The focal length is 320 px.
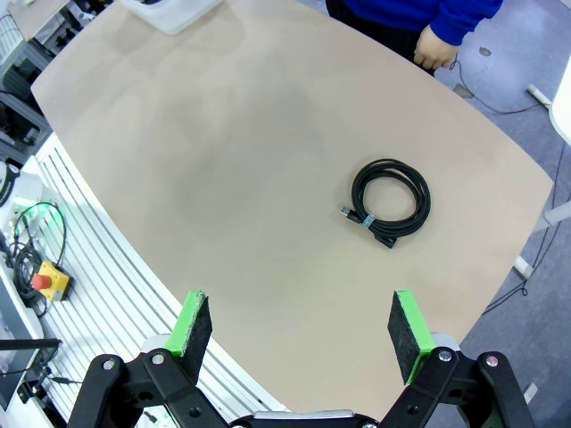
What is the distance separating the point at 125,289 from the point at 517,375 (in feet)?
5.238

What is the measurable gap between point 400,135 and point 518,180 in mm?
235

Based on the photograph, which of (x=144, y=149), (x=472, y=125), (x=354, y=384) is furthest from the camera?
(x=144, y=149)

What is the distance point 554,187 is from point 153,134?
1783mm

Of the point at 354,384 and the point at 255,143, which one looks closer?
the point at 354,384

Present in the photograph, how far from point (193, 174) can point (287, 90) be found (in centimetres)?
22.6

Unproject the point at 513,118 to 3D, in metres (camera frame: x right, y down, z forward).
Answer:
(1.216, -0.546, 1.388)

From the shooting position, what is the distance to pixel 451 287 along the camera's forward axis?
0.446 m

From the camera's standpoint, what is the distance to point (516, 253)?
0.442 meters

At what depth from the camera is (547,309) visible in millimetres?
1151

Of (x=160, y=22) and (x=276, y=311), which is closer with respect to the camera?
(x=276, y=311)

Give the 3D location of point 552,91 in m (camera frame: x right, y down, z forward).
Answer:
(1.619, -0.783, 1.384)

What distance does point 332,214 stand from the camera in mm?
496

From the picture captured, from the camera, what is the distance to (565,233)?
121.2 centimetres

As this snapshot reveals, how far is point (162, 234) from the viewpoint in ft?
1.718

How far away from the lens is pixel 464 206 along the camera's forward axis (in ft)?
1.549

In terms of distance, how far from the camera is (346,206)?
0.496 metres
